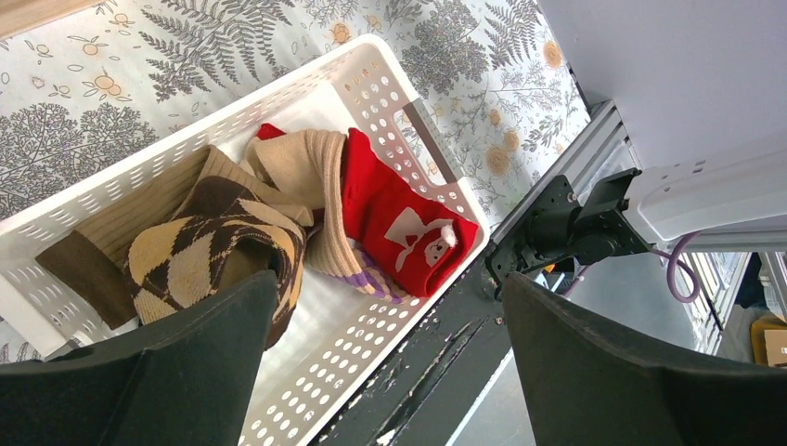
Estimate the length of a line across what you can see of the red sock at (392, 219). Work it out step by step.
True span ~ 11.0 cm
Edges: (343, 179), (454, 269)
Apparent span = sqrt((454 - 343)**2 + (269 - 179)**2) = 143 px
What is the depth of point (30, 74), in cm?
26.6
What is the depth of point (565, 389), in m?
0.095
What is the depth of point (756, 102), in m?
0.554
